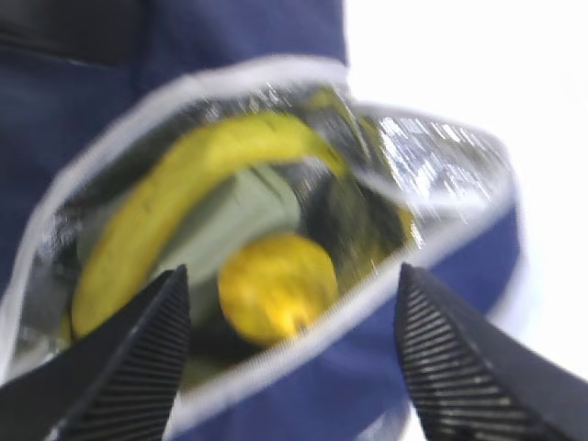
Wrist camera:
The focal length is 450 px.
how much farther is the spot at (519, 89) compared to the spot at (447, 296) Answer: roughly 0.318 m
Can you measure the spot at (435, 400) to the spot at (552, 140)? Answer: roughly 0.379 m
I need the actual distance from the spot at (186, 308) to the spot at (388, 40), not the on-screen one. Answer: roughly 0.384 m
